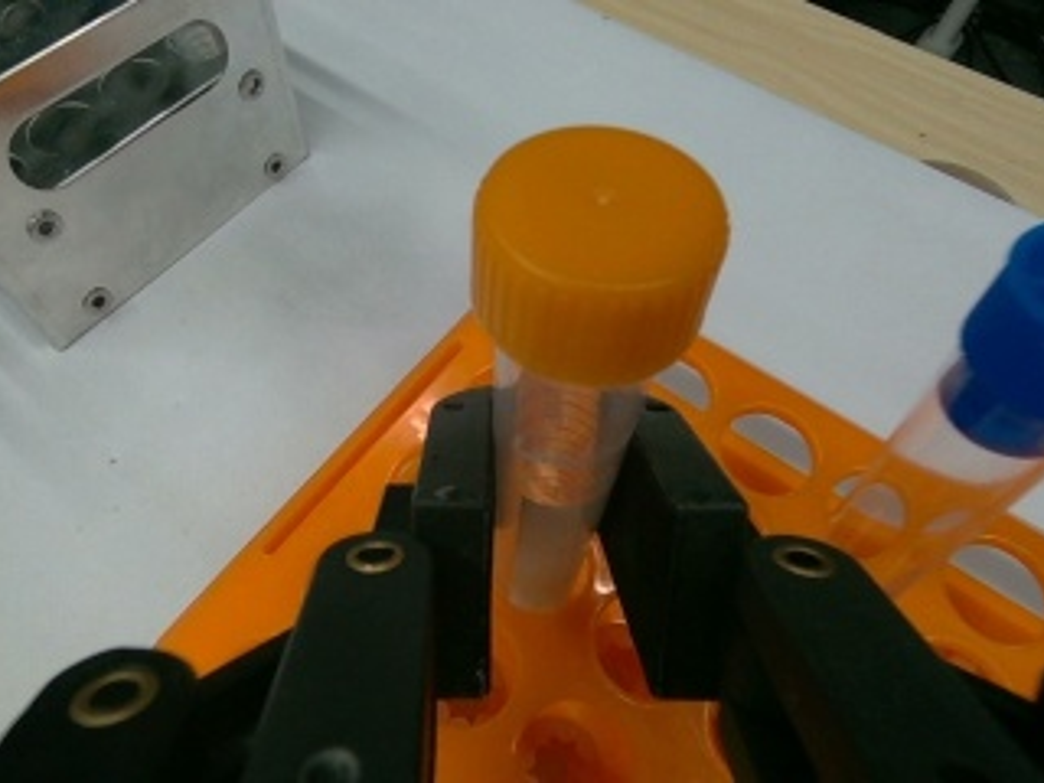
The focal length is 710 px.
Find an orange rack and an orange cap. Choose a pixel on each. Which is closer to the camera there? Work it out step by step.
Orange rack: at (569, 725), depth ≈ 11.4 cm
Orange cap: at (598, 239), depth ≈ 5.4 cm
Compare the depths: 5.4 < 11.4
Closer to the camera: orange cap
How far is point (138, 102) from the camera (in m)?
0.183
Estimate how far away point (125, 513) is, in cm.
18.0
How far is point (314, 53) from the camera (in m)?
0.269
